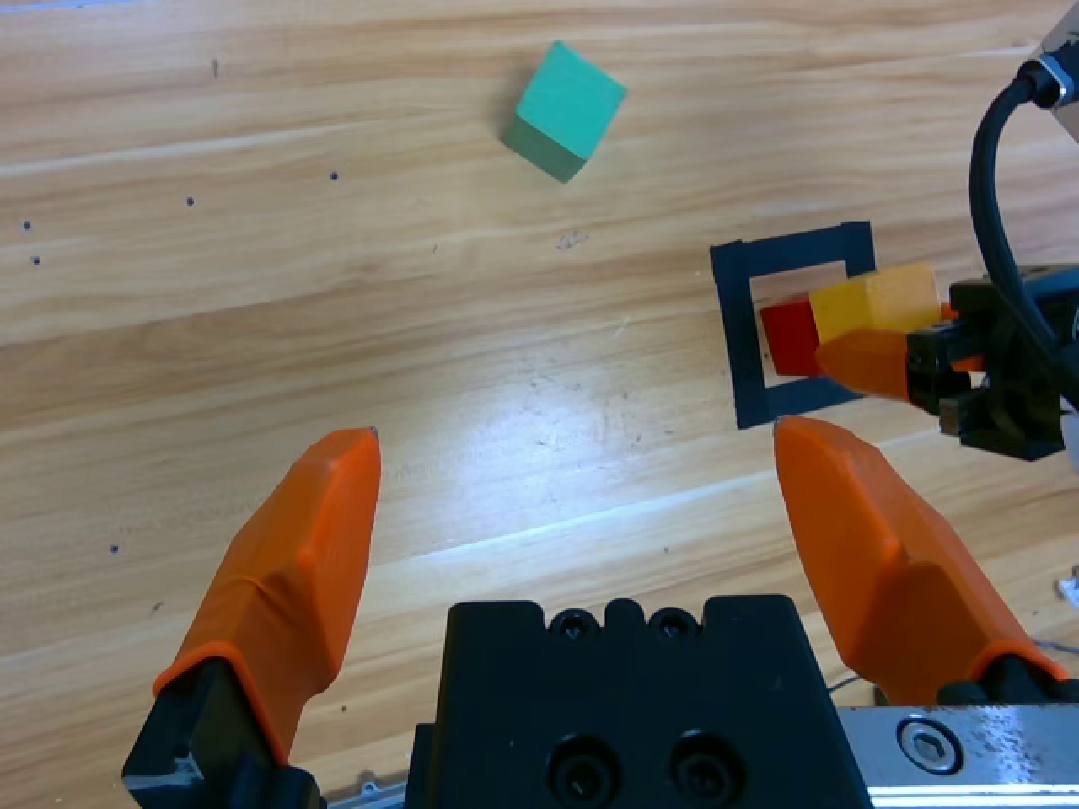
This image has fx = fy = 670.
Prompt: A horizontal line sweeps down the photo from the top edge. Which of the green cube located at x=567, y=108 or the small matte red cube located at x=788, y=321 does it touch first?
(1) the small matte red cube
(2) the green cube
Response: 2

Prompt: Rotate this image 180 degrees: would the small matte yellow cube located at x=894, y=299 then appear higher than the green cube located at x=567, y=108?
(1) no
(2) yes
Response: 2

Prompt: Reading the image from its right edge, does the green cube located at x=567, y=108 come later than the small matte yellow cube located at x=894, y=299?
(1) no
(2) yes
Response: 2

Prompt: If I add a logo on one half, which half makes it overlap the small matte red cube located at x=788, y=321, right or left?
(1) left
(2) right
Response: 2

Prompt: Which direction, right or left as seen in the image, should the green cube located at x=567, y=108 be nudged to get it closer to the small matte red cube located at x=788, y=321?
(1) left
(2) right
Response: 2

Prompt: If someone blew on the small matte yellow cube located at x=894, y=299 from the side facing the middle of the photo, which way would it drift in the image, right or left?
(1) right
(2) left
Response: 1

